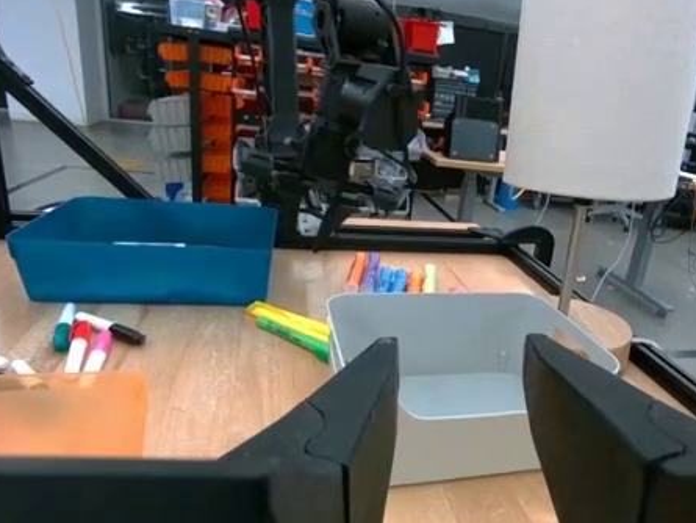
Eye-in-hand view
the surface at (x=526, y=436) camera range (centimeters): 31.7
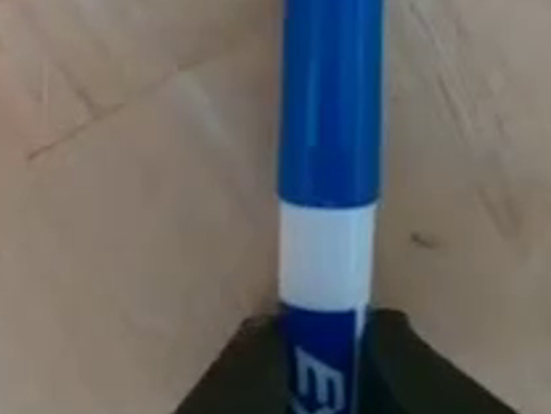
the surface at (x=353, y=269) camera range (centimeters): 8.8
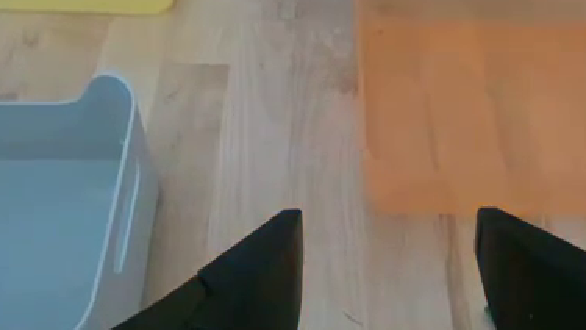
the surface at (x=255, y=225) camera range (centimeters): 30.7
